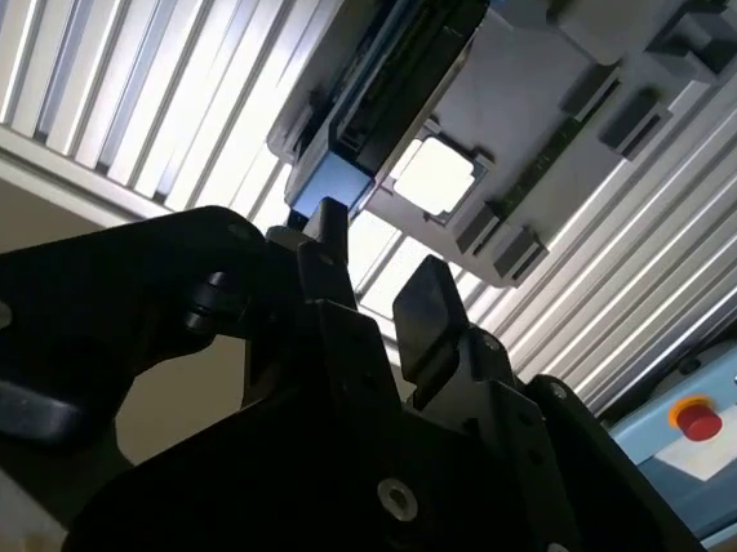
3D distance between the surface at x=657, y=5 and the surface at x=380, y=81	98mm.
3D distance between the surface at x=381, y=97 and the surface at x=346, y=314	106mm.
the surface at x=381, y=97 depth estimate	175mm.
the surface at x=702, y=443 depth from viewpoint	446mm.
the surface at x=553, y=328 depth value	420mm.
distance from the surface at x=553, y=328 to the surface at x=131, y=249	385mm.
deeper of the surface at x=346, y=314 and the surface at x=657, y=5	The surface at x=657, y=5.
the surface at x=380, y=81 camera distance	173mm.
